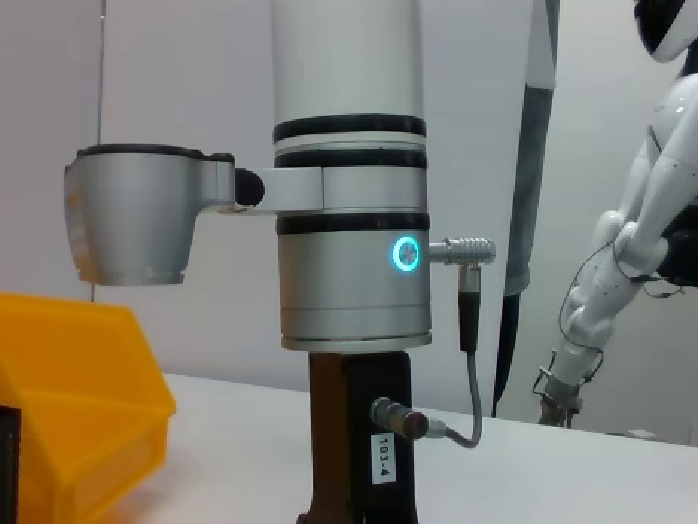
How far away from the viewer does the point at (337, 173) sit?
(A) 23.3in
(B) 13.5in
B
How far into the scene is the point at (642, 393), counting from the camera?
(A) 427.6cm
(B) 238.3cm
B
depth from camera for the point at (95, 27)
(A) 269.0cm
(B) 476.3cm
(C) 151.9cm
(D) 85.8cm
D
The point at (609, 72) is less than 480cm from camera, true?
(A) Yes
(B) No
A
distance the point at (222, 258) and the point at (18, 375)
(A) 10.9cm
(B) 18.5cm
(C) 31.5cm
C
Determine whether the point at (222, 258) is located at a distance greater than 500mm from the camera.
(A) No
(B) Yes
B
